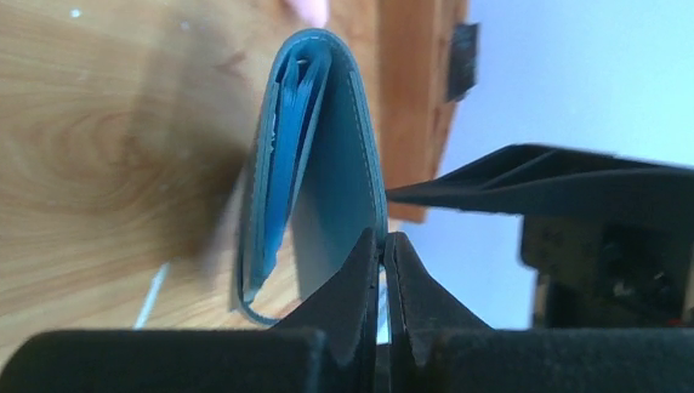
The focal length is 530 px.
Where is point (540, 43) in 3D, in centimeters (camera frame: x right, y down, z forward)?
(27.2, -21.6, 70.9)

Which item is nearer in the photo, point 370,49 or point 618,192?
point 618,192

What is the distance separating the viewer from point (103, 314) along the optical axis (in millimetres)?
172

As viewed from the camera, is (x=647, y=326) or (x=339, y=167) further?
(x=647, y=326)

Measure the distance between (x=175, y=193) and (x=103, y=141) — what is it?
4.3cm

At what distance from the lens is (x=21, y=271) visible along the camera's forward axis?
0.139 m

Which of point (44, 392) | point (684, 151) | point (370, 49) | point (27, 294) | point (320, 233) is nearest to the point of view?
point (44, 392)

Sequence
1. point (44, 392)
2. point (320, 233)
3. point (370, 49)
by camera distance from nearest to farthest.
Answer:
point (44, 392) < point (320, 233) < point (370, 49)

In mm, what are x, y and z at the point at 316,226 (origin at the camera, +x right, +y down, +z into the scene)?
(-10, 10, 180)

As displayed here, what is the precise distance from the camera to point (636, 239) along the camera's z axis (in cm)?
19.4

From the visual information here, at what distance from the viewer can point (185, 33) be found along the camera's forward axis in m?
0.184

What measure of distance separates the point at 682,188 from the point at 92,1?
185 mm

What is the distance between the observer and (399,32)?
42.7 centimetres

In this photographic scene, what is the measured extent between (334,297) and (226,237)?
153 millimetres

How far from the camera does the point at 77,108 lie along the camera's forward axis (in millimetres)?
146

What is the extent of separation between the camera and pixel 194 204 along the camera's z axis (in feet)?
0.696

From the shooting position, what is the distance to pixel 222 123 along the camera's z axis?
0.721 ft

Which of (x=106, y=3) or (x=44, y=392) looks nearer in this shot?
(x=44, y=392)

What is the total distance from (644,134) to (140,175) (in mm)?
698

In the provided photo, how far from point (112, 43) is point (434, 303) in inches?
4.71

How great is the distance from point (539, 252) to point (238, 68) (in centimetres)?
15.9

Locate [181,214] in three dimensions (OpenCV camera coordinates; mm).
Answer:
(-62, 6, 203)

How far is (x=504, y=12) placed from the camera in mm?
719
